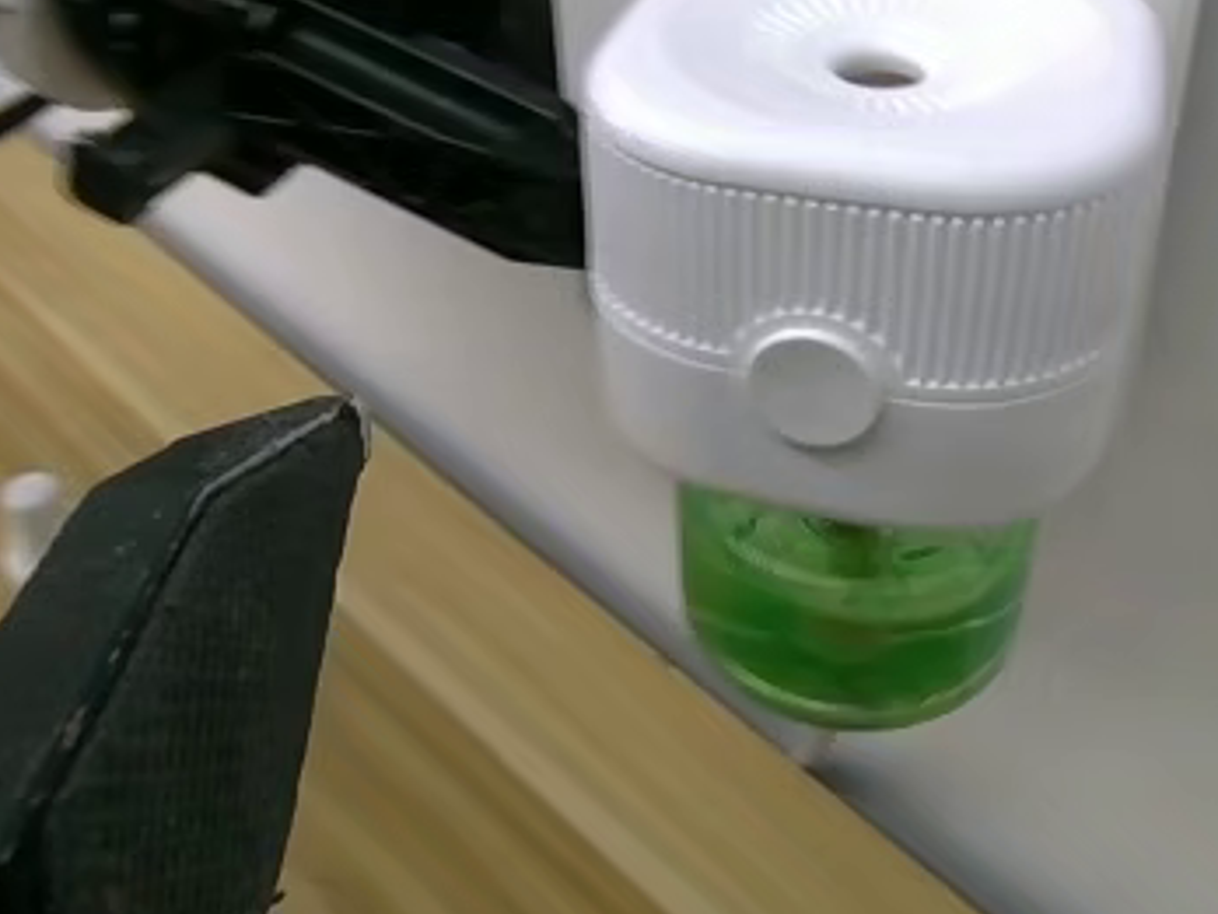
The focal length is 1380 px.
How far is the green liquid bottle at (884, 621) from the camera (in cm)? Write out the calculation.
Real size ≈ 4.4 cm
Edge pixels: (686, 600), (1014, 635)
Size in pixels = sqrt((1014 - 686)^2 + (635 - 600)^2) = 330 px
Depth = focal length * real size / size in pixels = 1380 * 4.4 / 330 = 18.4 cm
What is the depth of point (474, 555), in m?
0.428
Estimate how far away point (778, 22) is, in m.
0.143
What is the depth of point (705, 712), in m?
0.388
